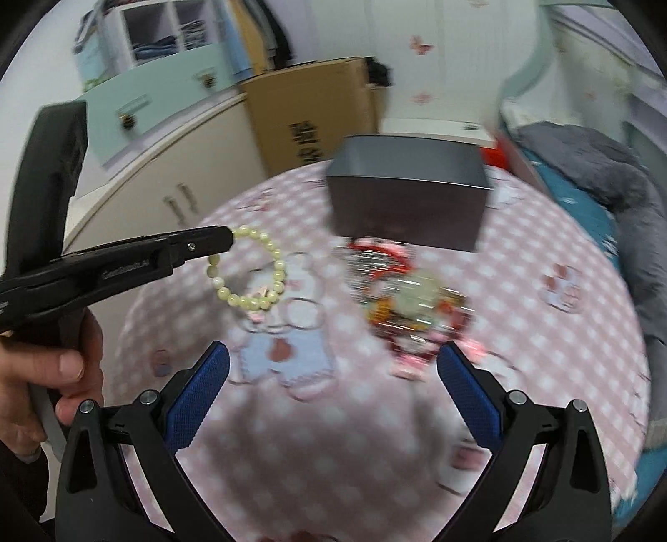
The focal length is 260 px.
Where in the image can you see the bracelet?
[250, 271]

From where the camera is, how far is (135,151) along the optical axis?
0.55 metres

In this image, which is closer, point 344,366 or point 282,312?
point 344,366

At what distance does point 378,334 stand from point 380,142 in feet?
0.64

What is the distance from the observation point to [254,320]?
7.89 inches

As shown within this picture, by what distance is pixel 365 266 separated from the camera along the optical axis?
21.8 cm

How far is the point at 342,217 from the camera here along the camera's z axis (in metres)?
0.23

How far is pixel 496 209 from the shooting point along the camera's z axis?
238 millimetres

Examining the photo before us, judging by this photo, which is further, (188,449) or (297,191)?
(297,191)

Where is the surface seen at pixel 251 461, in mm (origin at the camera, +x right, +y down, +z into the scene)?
(-53, 123, 127)

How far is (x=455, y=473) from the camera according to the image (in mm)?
104

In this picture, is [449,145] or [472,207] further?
[449,145]

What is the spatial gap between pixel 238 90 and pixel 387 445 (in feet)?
4.28

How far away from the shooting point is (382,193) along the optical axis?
0.20 meters

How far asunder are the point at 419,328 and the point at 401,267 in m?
0.06

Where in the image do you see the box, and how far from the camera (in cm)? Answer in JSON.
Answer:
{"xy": [409, 196], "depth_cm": 18.8}

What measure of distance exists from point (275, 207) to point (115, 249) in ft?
0.75

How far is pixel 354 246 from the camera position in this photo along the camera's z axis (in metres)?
0.23

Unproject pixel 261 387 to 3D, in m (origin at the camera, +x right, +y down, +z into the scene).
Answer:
(-0.050, 0.081, 0.163)
